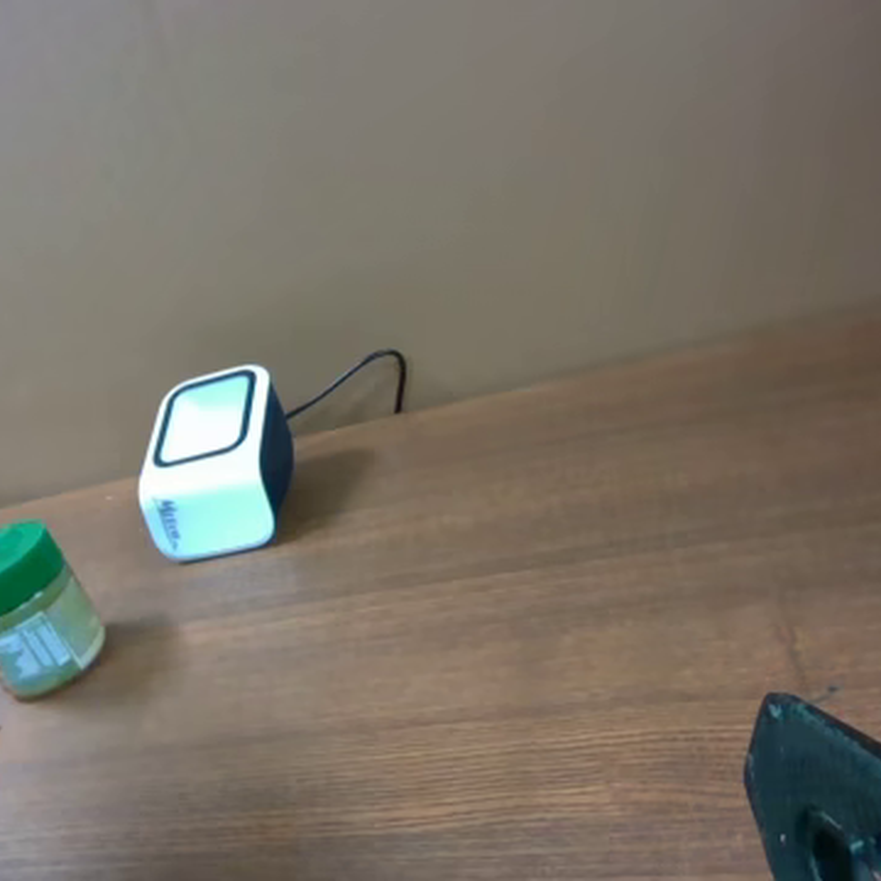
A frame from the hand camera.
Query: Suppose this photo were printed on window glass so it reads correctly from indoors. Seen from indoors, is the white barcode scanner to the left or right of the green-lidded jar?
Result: right
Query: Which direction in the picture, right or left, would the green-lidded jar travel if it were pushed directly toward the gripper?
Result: right
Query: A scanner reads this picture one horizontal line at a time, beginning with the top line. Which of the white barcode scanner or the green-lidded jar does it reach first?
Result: the white barcode scanner
